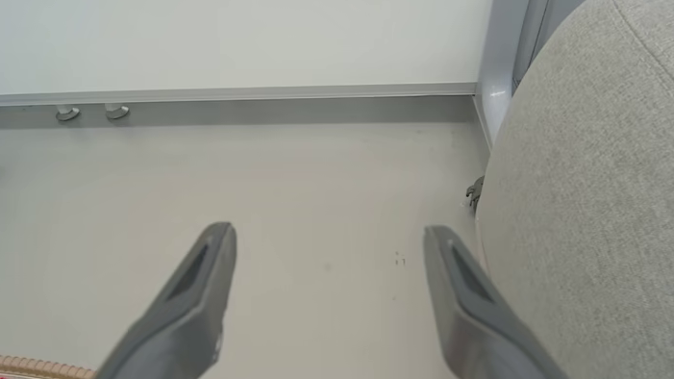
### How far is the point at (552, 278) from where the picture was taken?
Roughly 24.0 centimetres.

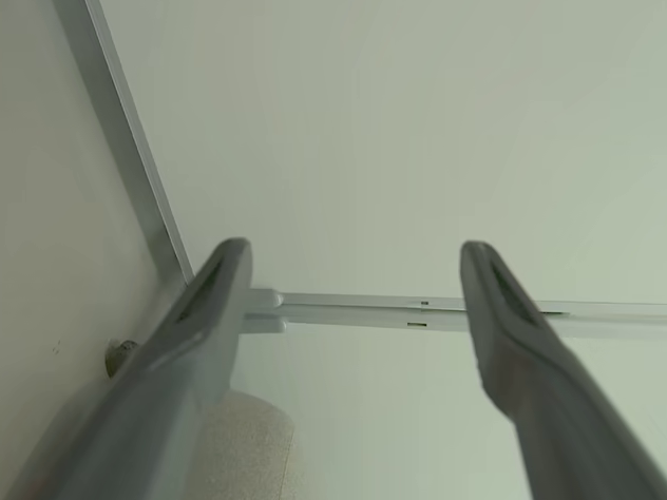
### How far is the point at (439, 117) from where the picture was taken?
Roughly 65.1 centimetres.

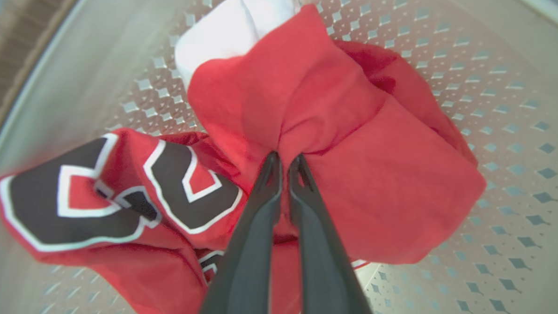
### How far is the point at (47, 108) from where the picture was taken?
Roughly 8.6 centimetres.

